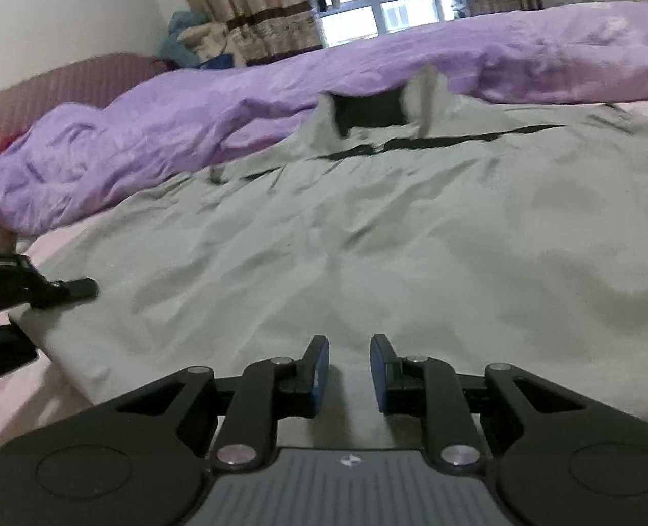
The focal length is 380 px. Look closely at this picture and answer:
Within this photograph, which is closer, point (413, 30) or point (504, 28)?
point (504, 28)

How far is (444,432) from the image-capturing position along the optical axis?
6.2 centimetres

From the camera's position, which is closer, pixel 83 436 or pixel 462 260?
pixel 83 436

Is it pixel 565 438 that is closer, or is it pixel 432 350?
pixel 565 438

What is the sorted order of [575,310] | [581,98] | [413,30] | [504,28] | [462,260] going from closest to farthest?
[575,310] < [462,260] < [581,98] < [504,28] < [413,30]

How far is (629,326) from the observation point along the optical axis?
0.392 feet

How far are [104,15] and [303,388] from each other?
2.720 m

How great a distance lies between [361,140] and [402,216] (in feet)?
0.680

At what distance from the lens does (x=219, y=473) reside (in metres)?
0.054

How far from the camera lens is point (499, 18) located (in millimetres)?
544

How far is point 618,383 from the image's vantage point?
4.12 inches

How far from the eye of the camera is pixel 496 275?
0.551 ft

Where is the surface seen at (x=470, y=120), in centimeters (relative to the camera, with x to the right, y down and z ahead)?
(14.6, -14.4, 34.4)

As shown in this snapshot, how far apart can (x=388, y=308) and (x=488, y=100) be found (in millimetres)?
398

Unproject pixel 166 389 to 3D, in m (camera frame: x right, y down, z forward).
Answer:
(-0.038, 0.030, 0.082)

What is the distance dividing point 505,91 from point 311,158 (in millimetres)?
276

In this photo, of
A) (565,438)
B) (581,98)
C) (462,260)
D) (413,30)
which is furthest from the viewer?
(413,30)

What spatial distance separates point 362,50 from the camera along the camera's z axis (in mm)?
630

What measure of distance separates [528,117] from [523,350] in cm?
29.4

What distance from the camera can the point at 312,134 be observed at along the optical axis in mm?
414

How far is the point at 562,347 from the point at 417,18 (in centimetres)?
398.3

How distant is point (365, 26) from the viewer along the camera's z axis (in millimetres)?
3262

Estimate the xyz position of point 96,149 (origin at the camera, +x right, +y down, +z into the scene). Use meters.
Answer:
(-0.536, -0.259, 0.745)
